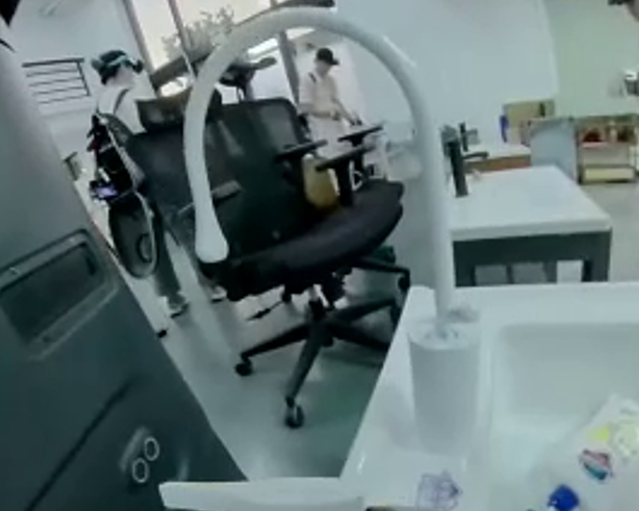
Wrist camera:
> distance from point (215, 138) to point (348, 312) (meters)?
0.847
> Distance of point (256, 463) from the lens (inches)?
37.8
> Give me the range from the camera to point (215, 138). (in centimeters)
138.9
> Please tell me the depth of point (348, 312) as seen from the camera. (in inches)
54.6
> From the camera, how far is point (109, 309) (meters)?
0.289
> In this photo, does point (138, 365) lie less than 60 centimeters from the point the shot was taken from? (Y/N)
Y
